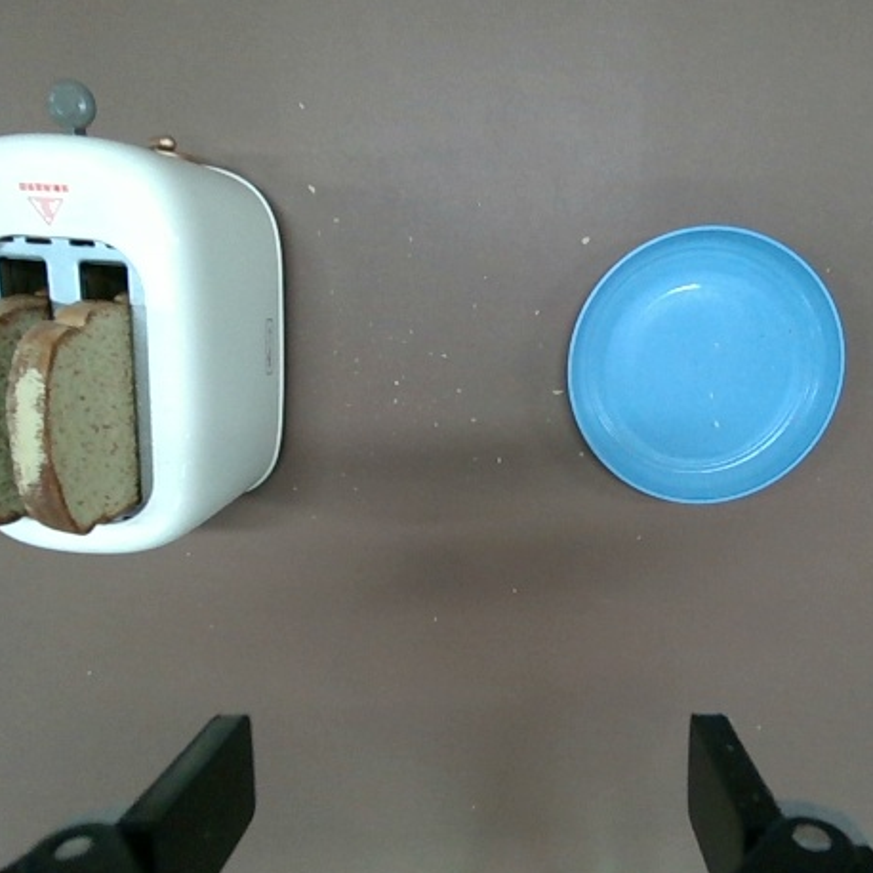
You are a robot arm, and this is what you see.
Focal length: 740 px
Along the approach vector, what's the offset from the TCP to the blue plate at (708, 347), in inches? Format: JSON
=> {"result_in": 15.2}
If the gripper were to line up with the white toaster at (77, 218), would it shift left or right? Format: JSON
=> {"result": "left"}
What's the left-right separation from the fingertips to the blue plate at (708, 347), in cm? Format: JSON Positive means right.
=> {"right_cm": 14.6}
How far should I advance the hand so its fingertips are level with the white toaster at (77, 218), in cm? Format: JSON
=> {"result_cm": 21.5}
